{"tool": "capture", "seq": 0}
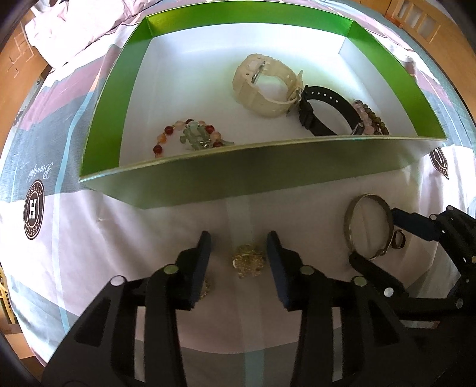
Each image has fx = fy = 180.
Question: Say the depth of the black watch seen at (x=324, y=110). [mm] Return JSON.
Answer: {"estimate_mm": 159}

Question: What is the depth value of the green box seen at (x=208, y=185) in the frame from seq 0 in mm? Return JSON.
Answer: {"estimate_mm": 98}

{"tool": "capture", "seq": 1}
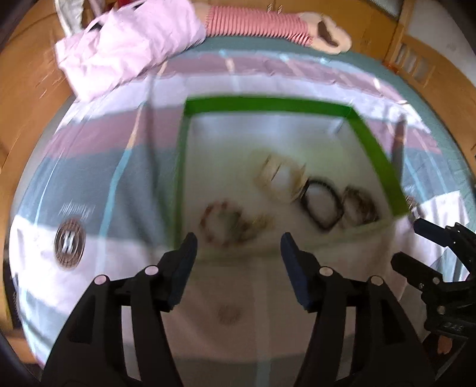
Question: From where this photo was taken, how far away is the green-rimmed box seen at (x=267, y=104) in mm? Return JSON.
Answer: {"estimate_mm": 246}

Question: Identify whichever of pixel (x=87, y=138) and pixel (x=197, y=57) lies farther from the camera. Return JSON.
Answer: {"estimate": "pixel (x=197, y=57)"}

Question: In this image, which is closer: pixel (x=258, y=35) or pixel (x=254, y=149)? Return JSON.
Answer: {"estimate": "pixel (x=254, y=149)"}

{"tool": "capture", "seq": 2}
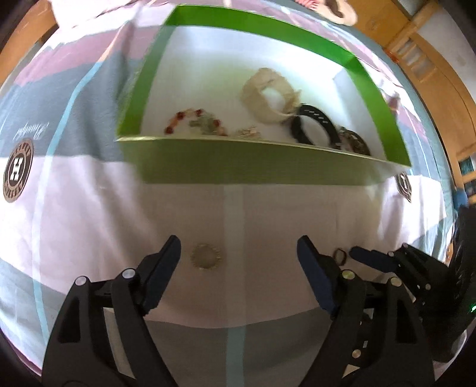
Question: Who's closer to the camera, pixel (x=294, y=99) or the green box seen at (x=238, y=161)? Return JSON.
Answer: {"estimate": "green box seen at (x=238, y=161)"}

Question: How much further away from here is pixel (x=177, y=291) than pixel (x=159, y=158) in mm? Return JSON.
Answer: {"estimate_mm": 24}

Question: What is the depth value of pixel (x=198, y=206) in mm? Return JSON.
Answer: {"estimate_mm": 144}

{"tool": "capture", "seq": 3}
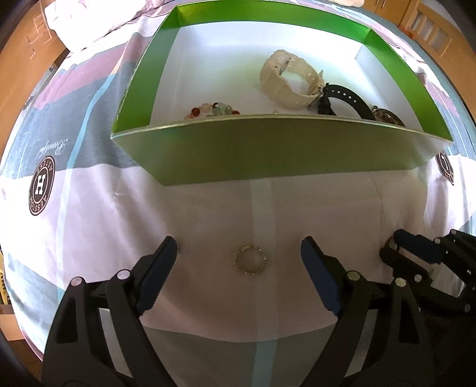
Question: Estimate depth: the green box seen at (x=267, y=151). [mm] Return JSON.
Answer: {"estimate_mm": 97}

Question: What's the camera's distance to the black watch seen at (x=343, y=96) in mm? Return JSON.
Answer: {"estimate_mm": 156}

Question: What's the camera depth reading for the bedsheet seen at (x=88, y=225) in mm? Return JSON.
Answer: {"estimate_mm": 122}

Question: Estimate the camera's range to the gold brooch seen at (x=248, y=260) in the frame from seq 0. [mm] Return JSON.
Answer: {"estimate_mm": 117}

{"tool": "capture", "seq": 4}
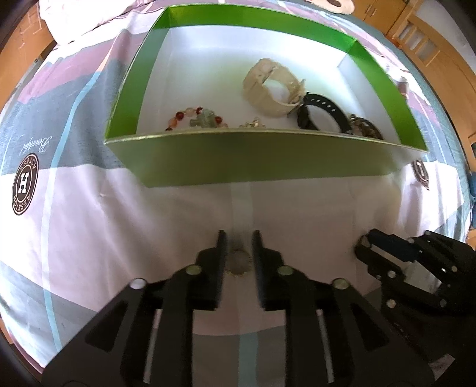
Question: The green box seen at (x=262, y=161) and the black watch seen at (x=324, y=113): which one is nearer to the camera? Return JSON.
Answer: {"estimate": "green box"}

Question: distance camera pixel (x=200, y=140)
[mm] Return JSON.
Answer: {"estimate_mm": 80}

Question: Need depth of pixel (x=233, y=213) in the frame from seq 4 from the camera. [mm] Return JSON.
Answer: {"estimate_mm": 138}

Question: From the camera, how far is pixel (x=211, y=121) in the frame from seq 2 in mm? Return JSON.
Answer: {"estimate_mm": 165}

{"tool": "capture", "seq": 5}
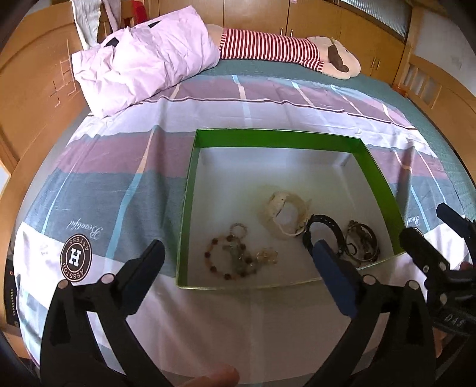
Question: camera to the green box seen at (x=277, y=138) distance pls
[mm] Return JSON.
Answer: {"estimate_mm": 263}

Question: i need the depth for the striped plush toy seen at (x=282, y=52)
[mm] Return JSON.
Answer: {"estimate_mm": 714}

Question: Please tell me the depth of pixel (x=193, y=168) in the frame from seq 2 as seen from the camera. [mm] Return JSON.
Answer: {"estimate_mm": 116}

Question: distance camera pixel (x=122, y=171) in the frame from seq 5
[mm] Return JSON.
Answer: {"estimate_mm": 291}

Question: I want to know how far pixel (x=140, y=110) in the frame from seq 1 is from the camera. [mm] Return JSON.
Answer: {"estimate_mm": 306}

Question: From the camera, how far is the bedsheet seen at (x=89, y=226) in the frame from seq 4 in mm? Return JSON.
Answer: {"estimate_mm": 116}

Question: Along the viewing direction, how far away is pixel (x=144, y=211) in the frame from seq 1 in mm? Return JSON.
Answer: {"estimate_mm": 215}

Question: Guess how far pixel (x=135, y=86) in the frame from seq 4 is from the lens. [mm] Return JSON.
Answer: {"estimate_mm": 96}

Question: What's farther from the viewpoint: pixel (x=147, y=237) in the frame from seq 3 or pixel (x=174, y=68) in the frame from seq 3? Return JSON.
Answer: {"estimate": "pixel (x=174, y=68) in the frame from seq 3"}

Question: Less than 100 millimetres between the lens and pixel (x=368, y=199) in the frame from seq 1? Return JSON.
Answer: {"estimate": false}

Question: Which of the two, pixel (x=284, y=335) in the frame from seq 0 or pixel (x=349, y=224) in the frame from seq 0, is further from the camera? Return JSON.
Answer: {"estimate": "pixel (x=349, y=224) in the frame from seq 0"}

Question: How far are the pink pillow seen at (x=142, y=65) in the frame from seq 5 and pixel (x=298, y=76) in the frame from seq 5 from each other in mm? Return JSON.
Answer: {"estimate_mm": 583}

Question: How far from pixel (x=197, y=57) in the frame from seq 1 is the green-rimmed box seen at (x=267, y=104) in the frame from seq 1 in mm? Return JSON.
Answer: {"estimate_mm": 416}

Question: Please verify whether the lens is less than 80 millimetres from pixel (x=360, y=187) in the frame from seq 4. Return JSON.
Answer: {"estimate": false}

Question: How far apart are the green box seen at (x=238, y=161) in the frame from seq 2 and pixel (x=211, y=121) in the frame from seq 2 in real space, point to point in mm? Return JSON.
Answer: {"estimate_mm": 77}

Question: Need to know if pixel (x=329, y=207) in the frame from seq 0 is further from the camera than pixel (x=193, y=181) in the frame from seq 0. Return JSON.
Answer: {"estimate": true}

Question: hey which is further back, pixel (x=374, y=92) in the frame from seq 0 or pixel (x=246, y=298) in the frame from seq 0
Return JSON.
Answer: {"estimate": "pixel (x=374, y=92) in the frame from seq 0"}

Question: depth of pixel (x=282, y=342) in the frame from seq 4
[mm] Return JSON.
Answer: {"estimate_mm": 110}

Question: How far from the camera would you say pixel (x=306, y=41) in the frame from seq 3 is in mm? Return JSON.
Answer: {"estimate_mm": 182}

